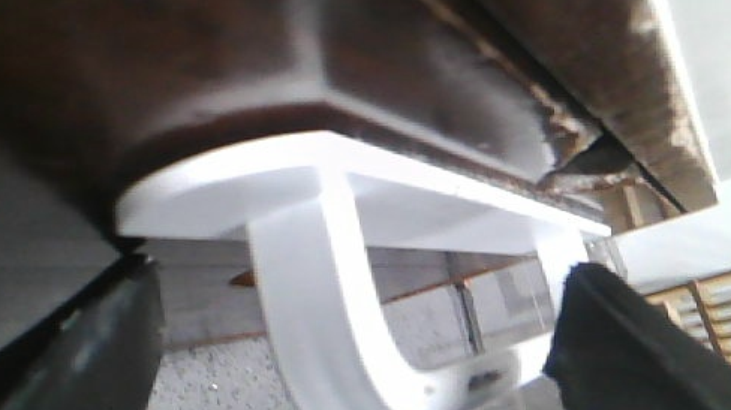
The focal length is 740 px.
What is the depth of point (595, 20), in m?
0.081
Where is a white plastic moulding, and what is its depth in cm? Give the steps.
Position in the image: (312, 196)
Edge pixels: (298, 404), (386, 151)
Apparent size = √((386 − 298)² + (404 − 151)²) = 268 px
Actual size ≈ 3.5 cm
Distance from the camera = focal length × actual size / apparent size = 740 × 3.5 / 268 = 9.7 cm
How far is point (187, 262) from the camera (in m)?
0.142
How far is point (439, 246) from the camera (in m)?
0.170
